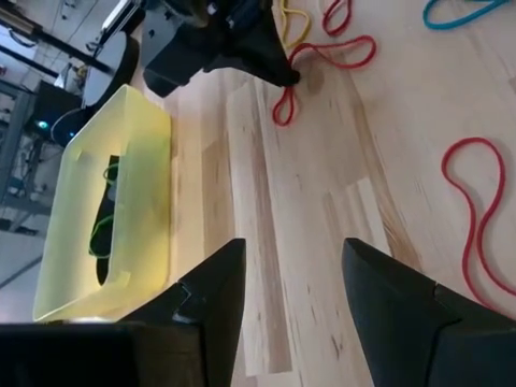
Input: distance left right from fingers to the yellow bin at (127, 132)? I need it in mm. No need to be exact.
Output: Left 171 millimeters
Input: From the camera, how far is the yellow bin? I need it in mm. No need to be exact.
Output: 391 millimeters
